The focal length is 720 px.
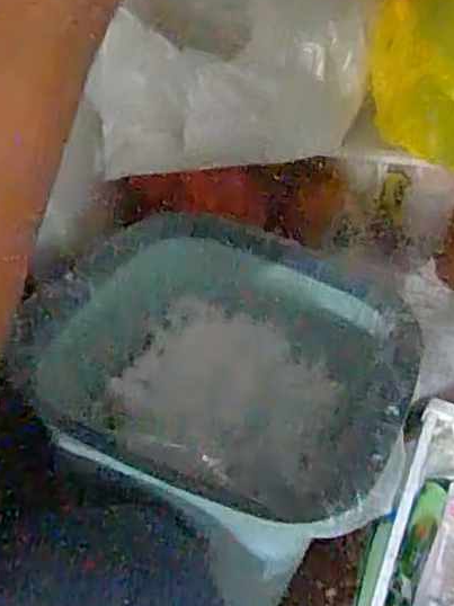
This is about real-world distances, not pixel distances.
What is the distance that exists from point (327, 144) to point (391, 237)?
176mm

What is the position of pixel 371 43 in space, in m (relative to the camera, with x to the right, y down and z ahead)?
(0.108, -0.194, 0.526)

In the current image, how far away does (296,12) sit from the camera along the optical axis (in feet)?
1.724

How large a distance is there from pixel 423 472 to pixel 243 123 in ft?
0.991

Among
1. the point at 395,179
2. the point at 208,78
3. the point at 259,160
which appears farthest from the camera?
the point at 395,179

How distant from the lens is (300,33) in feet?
1.683

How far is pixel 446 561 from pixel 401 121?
0.338 metres

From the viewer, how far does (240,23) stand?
52.1 centimetres

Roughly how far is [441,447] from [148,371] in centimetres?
24.2

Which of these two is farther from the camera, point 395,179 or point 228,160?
point 395,179

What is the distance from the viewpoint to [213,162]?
55.5cm

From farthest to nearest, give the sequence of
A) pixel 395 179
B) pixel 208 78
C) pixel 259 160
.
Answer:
pixel 395 179, pixel 259 160, pixel 208 78

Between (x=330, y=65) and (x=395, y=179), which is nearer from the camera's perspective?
(x=330, y=65)

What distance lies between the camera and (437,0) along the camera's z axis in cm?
52.4

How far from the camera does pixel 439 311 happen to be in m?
0.750

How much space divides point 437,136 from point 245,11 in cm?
17.6

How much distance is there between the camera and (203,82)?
0.503 meters

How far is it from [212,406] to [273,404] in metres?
0.048

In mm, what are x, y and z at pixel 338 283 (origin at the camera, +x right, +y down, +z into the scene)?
(87, -16, 554)

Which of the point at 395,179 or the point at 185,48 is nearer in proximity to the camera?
the point at 185,48

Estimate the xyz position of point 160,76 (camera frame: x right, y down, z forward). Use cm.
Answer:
(-4.6, -15.9, 50.3)

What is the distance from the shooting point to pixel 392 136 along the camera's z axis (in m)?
0.565

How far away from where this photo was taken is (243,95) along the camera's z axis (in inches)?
20.20
